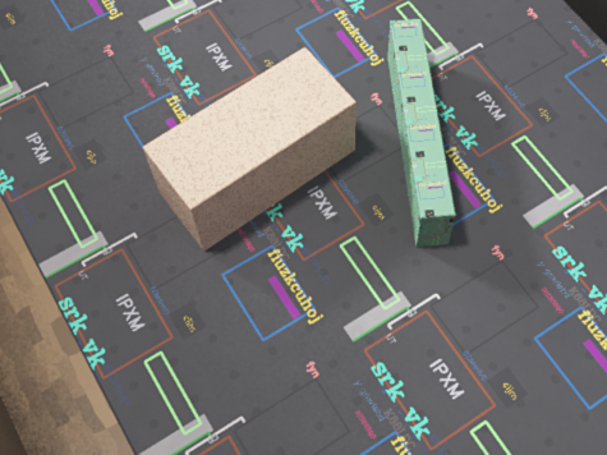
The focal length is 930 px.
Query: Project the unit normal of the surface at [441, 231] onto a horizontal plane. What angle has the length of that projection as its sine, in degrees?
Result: Approx. 90°.
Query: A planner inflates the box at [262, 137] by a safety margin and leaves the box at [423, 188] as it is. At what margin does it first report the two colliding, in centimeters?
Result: Approx. 3.9 cm.
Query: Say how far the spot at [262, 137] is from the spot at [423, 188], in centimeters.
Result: Approx. 12.9 cm.
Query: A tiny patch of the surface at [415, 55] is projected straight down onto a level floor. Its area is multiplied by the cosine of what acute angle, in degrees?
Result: Approx. 0°.
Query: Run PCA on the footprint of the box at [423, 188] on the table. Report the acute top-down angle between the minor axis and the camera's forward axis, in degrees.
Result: Approx. 86°.
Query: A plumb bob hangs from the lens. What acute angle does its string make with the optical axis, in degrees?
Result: Approx. 25°.
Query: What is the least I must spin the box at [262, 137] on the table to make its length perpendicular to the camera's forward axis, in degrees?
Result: Approx. 36°.
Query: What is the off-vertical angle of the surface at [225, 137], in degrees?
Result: Approx. 90°.
